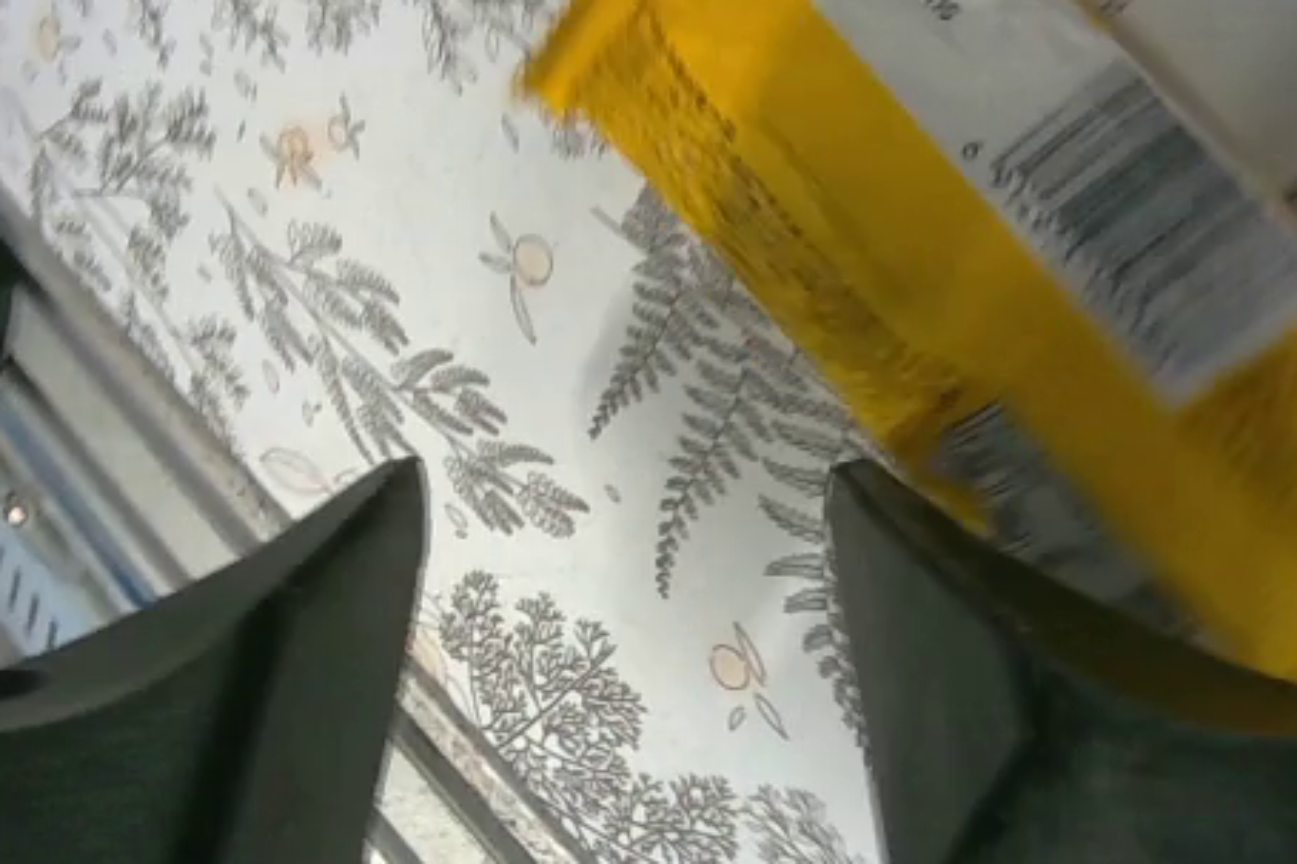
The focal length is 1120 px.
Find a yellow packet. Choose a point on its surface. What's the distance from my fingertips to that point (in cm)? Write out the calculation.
Where the fingertips would meet: at (626, 489), depth ≈ 14.9 cm
Yellow packet: at (979, 209), depth ≈ 12.4 cm
Ahead = object depth - fingertip depth = 12.4 - 14.9 = -2.5 cm
Right of the fingertips ≈ 3.9 cm
Down from the fingertips ≈ -3.4 cm
Distance = √(ahead² + right² + down²) = √((-2.5)² + 3.9² + (-3.4)²) = 5.7 cm
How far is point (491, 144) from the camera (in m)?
0.19
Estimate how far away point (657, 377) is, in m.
0.18
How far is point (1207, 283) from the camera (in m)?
0.12
